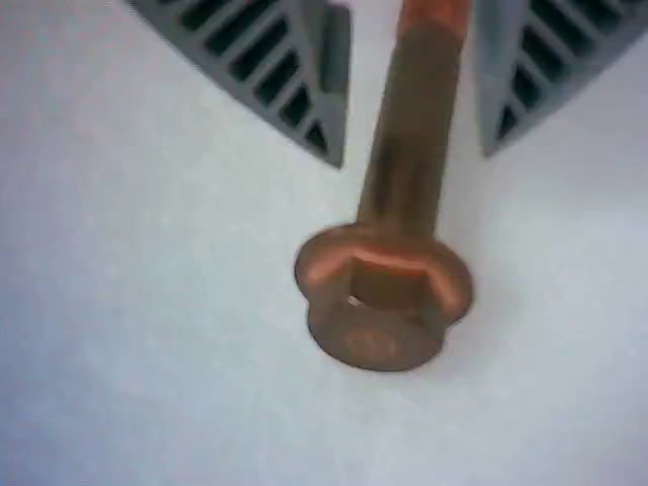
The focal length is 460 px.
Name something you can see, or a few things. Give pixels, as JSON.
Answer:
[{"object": "copper bolt", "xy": [390, 294]}]

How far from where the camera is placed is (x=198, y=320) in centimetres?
16.8

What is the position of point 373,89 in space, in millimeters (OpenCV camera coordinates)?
(15, -46, 135)

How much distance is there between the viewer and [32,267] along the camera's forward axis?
0.161 metres

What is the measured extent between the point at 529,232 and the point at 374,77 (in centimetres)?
7.3

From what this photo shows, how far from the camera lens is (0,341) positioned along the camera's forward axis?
0.573 ft

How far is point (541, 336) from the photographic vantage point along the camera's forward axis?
171 mm

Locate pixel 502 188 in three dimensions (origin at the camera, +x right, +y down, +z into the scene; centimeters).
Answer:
(5.7, -1.8, 14.7)

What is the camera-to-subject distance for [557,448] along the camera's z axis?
19.4cm

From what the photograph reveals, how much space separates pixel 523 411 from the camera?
0.186 m

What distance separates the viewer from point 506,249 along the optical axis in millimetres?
156

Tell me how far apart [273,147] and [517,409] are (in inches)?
5.59

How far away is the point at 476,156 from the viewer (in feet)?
0.468

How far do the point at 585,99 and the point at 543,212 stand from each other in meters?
0.036

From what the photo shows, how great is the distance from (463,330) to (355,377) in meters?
0.045
